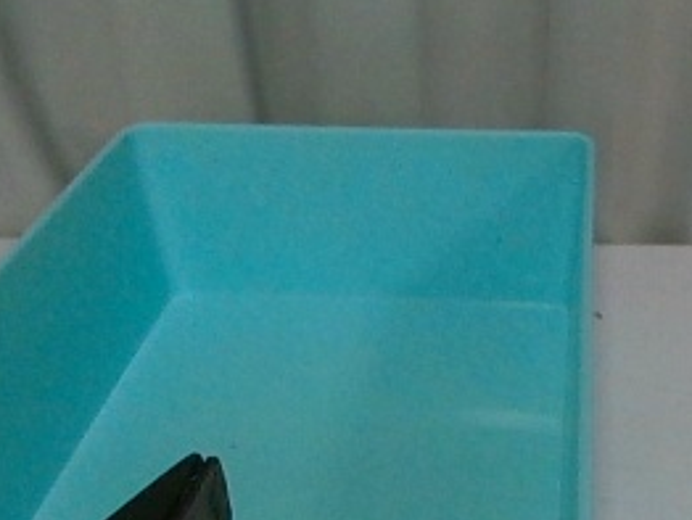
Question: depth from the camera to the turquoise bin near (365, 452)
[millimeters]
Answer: ~475 millimeters

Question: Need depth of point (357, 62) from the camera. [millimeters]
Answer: ~521 millimeters

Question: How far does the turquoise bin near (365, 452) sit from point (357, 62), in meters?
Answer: ~0.188 meters

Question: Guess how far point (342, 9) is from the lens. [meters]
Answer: ~0.507 meters

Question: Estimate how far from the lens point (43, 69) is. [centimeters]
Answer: ~56.0 centimeters

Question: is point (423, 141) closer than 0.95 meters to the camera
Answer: yes

